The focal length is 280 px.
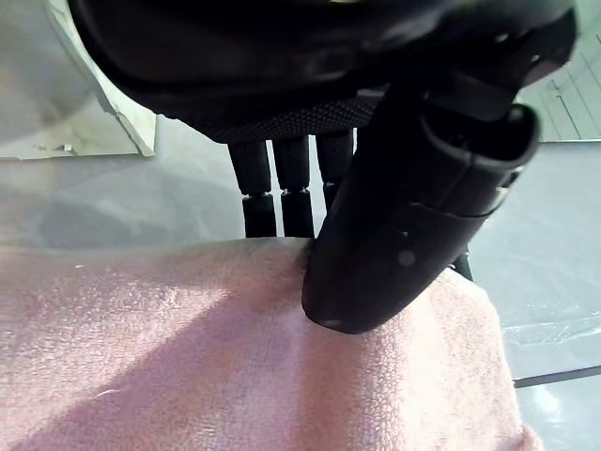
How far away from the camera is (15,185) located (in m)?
0.210

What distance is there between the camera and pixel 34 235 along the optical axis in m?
0.197

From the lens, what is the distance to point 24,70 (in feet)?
0.530

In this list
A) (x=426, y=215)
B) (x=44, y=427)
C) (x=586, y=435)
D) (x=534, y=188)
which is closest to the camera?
(x=426, y=215)

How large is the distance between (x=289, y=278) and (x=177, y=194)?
0.564 ft

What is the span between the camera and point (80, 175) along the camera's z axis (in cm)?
22.1

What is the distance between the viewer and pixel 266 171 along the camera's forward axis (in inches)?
4.37

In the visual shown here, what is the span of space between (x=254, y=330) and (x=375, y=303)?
1.67 inches

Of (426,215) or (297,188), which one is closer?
(426,215)

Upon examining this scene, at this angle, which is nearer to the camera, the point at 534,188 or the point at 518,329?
the point at 518,329

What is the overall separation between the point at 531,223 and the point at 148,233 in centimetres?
33.3

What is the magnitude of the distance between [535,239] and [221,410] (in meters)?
0.295

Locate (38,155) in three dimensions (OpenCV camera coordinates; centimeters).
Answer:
(-21.7, -6.5, 22.1)

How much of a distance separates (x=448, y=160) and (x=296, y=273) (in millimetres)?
63

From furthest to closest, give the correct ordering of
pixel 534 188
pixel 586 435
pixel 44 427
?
pixel 534 188, pixel 586 435, pixel 44 427

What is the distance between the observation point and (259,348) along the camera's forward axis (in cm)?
9.3

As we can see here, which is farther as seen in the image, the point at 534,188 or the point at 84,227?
the point at 534,188

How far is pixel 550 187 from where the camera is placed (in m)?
0.285

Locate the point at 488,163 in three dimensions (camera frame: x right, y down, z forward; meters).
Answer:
(0.030, -0.013, 0.049)

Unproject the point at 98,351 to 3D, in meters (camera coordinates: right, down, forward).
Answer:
(-0.064, 0.034, 0.084)

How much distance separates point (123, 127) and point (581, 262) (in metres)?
0.403

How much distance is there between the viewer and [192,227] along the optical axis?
0.218 meters

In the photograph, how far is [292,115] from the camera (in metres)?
0.071
